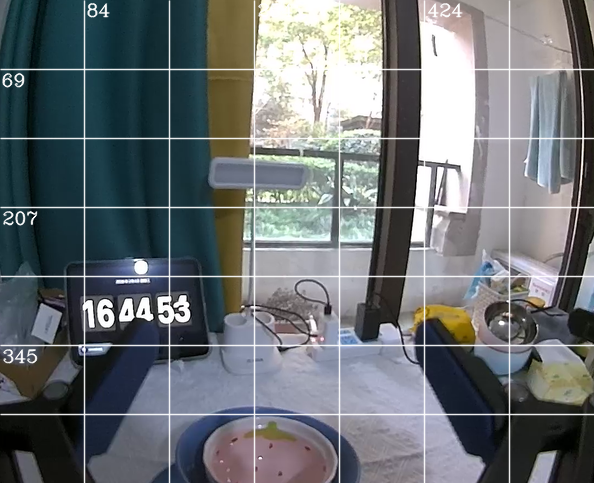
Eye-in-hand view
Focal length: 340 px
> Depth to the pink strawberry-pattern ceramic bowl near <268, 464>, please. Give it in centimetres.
29.3 centimeters
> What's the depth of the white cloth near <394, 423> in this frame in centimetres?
42.1 centimeters
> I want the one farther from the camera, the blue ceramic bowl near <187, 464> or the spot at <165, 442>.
the spot at <165, 442>
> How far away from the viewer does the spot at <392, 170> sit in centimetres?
70.1 centimeters
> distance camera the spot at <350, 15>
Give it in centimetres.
100.8 centimeters
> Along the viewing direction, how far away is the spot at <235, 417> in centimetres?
31.3 centimeters
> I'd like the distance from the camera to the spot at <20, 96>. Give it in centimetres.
37.4 centimeters
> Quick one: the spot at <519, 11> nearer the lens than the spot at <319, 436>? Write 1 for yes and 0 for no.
0
